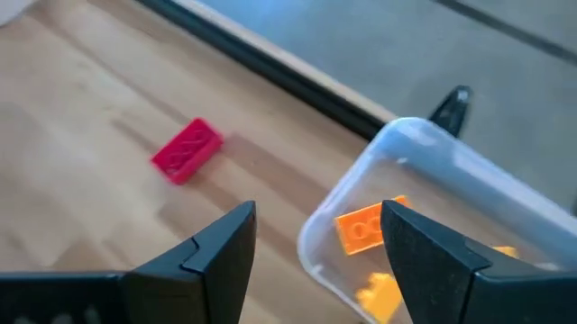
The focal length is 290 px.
<question>If pixels are streamed from the bottom row upward, does the red block at pixel [178, 158] arrive after the orange block at pixel [357, 224]?</question>
<answer>yes</answer>
<question>To centre the yellow-orange block at pixel [380, 298] in a zoomed-in view, which direction should the image itself be dragged, right or left?</question>
<answer>left</answer>
<question>Which side should I shove the yellow-orange block at pixel [380, 298] from, left or right, so it slides out of the frame across the more distant side edge?</question>
<answer>right</answer>
<question>Would the orange block at pixel [357, 224] have to move leftward in the image to sit directly above or below the red block at pixel [178, 158]?</question>
<answer>yes</answer>
<question>If pixel rows were numbered from the bottom of the photo upward, which of the red block at pixel [178, 158] or the yellow-orange block at pixel [380, 298] would sit on a higher-numbered row?</question>
<answer>the red block</answer>
